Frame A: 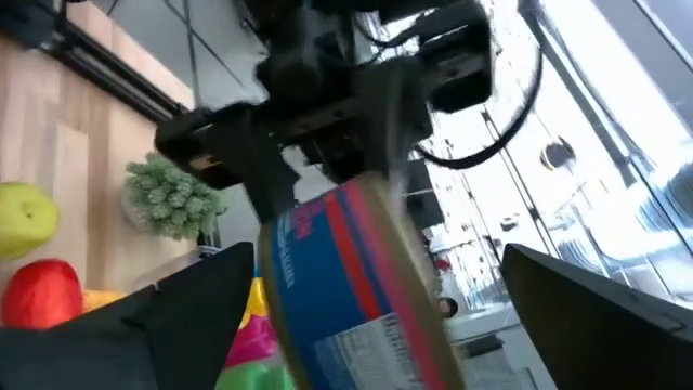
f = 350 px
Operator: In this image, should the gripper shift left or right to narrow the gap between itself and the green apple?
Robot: left
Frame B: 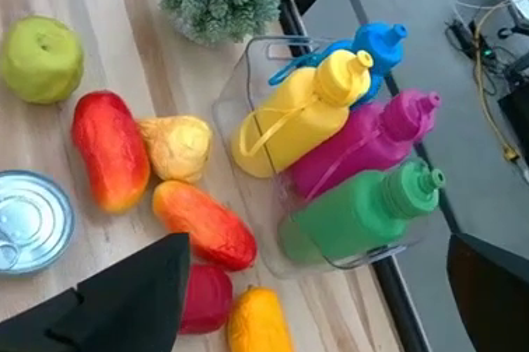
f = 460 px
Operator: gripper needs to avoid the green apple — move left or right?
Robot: right
